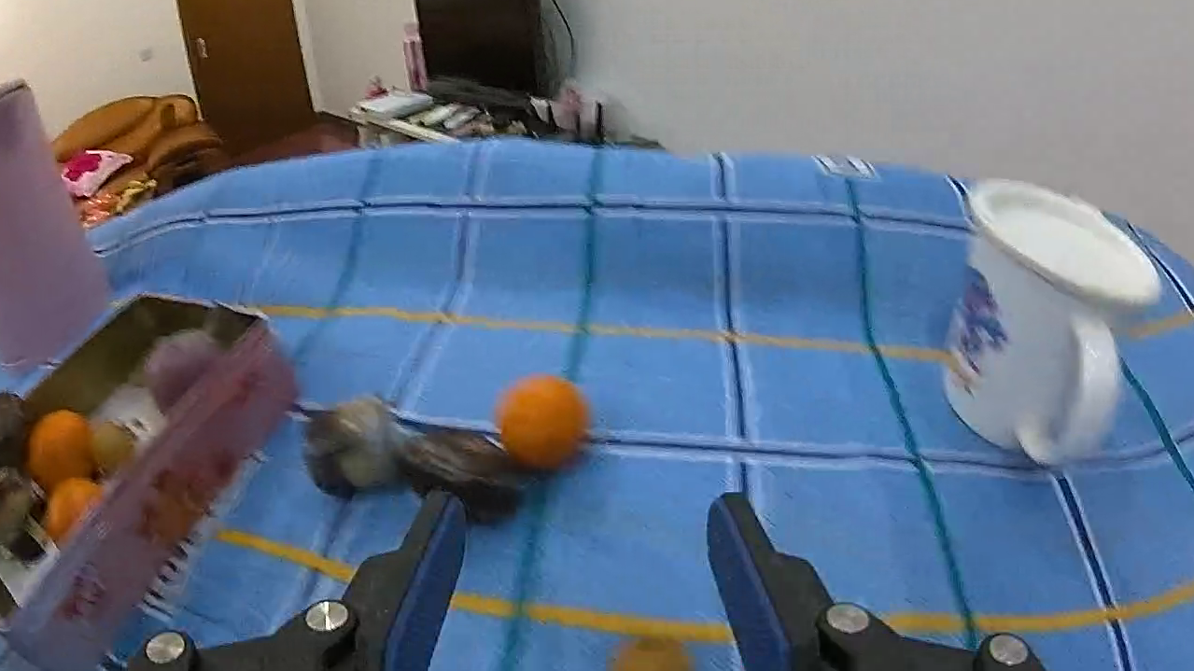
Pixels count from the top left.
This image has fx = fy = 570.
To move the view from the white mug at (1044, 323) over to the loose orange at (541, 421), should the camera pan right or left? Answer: left
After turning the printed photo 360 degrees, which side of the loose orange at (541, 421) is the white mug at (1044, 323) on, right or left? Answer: right
